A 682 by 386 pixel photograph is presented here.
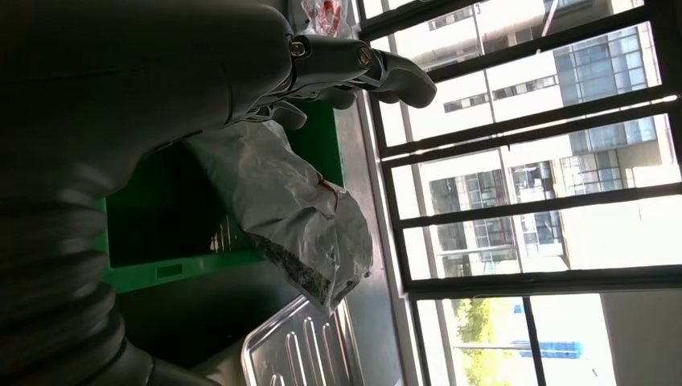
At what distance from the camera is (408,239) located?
318.5 cm
